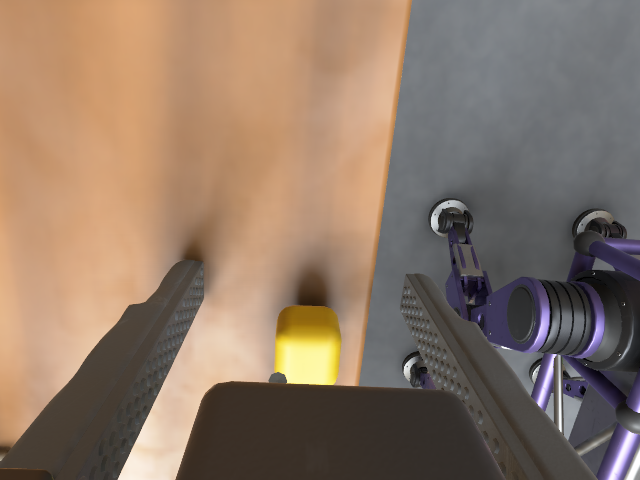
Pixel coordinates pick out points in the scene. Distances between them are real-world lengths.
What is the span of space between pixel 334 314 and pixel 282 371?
29 millimetres

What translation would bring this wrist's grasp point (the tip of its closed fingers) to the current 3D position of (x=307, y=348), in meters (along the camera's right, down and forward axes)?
(0.002, 0.019, -0.025)

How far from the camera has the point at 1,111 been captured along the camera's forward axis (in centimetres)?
14.1

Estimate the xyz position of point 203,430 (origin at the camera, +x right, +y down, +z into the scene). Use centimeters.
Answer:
(-1.2, 1.9, 4.1)

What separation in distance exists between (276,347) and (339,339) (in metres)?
0.023

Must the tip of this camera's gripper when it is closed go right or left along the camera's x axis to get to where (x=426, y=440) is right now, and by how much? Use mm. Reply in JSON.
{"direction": "right", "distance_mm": 17}

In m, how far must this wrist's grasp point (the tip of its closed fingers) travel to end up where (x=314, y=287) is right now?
0.004

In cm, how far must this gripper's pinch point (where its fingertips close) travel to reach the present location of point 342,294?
1.6

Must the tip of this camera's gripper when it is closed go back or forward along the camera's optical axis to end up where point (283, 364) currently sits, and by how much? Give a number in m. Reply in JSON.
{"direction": "back", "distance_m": 0.023}

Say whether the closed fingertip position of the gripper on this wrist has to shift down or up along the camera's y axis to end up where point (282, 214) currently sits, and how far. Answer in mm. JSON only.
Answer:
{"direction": "up", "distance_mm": 29}

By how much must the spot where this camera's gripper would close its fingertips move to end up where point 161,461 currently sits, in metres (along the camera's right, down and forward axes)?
(-0.070, 0.087, 0.029)

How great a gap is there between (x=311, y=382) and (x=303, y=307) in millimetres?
27

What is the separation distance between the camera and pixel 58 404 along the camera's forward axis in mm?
84

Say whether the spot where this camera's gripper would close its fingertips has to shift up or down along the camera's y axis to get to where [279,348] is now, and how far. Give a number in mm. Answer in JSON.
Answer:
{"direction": "down", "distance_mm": 19}

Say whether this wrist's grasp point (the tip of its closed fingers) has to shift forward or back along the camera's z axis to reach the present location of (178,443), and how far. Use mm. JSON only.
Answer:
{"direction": "forward", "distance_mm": 25}

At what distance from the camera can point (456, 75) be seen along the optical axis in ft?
2.796

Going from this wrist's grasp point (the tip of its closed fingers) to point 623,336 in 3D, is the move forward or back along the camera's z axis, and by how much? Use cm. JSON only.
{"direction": "forward", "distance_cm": 28.2}

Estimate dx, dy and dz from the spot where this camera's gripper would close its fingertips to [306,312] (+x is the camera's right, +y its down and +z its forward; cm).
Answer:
(0.1, 0.8, -1.4)

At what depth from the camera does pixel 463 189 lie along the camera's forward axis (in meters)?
0.935

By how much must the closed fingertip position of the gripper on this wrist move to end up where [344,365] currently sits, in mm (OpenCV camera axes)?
(17, 37, 15)
